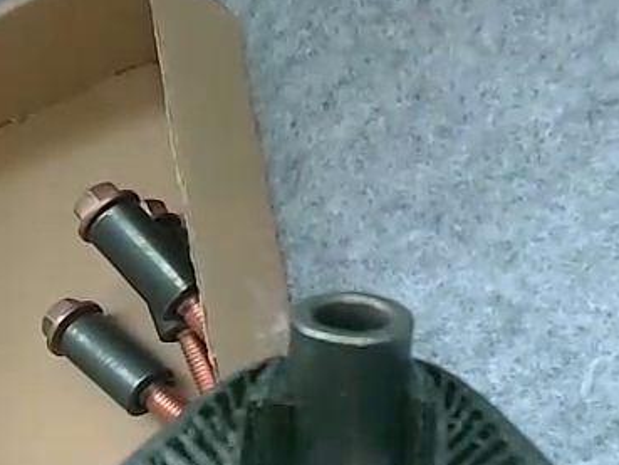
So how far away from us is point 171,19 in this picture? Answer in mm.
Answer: About 221 mm.
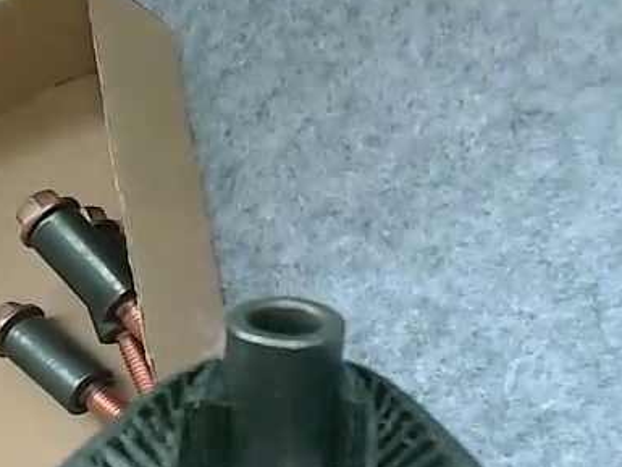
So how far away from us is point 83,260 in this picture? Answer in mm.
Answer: About 220 mm.
